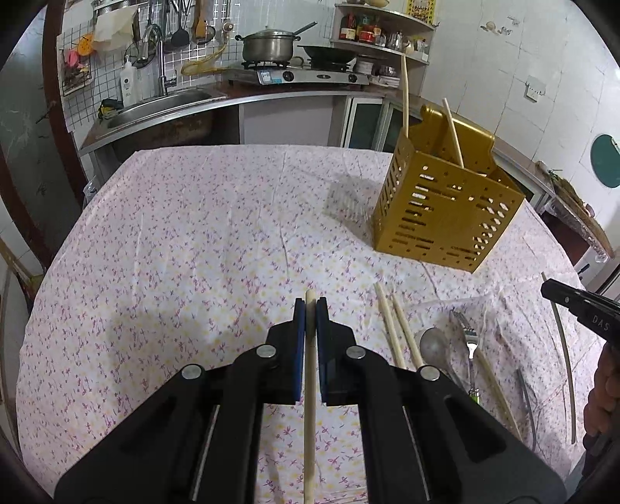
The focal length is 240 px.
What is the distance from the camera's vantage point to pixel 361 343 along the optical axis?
19.5 cm

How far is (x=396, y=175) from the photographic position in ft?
0.786

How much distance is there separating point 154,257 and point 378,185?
1.122ft

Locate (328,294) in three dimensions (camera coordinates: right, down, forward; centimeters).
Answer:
(1.8, 4.5, 22.6)

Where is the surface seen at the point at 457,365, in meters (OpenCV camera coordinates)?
(0.146, 0.117, 0.183)

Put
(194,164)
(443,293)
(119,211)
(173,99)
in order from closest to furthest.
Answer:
(443,293)
(119,211)
(194,164)
(173,99)

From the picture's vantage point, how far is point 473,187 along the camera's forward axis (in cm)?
19.2

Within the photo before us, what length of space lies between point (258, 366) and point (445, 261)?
0.273m

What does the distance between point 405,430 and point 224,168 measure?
397 mm

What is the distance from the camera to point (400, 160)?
0.745ft

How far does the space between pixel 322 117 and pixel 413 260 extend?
1.097 meters

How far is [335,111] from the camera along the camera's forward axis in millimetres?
1137

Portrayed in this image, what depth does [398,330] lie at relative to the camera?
8.17 inches

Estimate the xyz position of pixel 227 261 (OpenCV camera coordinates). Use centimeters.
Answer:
(-8.5, 1.5, 23.6)

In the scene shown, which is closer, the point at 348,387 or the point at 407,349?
the point at 348,387

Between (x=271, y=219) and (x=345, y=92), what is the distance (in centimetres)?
105.2

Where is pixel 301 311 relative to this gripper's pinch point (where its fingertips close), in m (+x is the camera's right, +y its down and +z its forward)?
(-0.003, -0.005, -0.021)

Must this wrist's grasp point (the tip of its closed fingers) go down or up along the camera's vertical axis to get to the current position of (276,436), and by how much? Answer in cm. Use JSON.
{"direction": "down", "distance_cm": 10.4}

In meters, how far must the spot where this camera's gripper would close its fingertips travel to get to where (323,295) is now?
0.095

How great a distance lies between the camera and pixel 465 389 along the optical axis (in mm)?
164

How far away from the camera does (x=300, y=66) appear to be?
1057 millimetres

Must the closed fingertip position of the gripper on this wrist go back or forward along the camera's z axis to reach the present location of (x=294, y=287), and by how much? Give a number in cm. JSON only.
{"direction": "forward", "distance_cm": 9.6}

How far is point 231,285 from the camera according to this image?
219 mm

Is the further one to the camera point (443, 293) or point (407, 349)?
point (443, 293)

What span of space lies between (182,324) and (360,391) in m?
0.177

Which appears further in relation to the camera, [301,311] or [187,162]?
[187,162]

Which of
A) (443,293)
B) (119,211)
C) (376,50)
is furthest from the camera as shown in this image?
(376,50)
